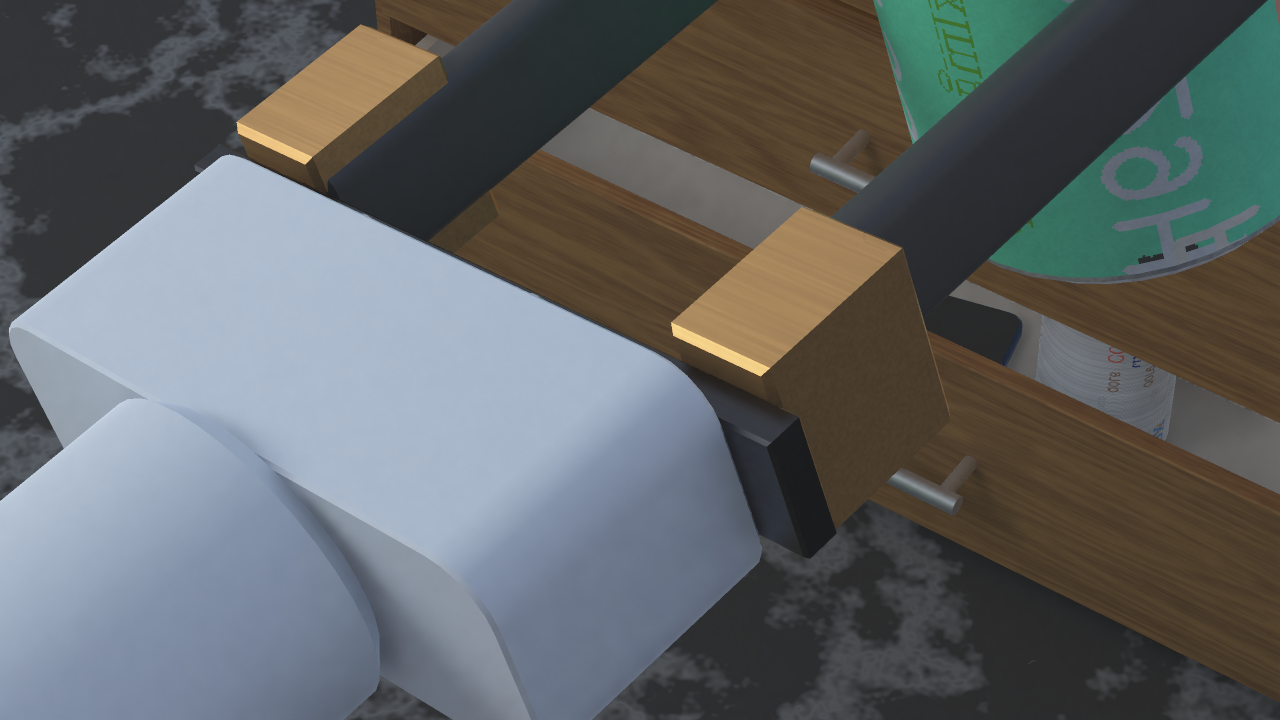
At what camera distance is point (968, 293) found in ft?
6.293

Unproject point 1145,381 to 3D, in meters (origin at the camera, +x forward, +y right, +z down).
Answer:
(1.770, 0.265, 0.011)

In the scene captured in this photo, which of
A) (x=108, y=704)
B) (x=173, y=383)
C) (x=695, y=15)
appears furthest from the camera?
(x=695, y=15)

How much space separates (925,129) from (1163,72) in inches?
2.34

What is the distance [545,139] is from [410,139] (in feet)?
0.087

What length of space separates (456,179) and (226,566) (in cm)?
9.8

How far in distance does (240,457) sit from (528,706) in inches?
1.84

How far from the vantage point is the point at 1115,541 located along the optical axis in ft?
5.612

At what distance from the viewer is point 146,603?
0.401 metres

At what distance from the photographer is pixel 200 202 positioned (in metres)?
0.459

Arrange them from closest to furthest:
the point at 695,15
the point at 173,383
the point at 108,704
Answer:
the point at 108,704 → the point at 173,383 → the point at 695,15

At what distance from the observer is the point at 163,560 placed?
40.3cm

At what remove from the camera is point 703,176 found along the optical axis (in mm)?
1989

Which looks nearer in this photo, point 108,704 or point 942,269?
point 108,704

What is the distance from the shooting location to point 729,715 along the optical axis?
172.5 cm

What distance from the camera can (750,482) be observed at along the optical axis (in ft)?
1.362

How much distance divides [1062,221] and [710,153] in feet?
4.180

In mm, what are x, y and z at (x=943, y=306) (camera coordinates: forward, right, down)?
(1899, 170, -30)

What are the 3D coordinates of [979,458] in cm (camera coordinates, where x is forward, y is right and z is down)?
(173.4, 17.4, 5.1)

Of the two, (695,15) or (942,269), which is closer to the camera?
(942,269)

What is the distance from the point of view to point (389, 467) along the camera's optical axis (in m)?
0.407

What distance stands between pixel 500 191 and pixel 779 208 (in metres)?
0.205
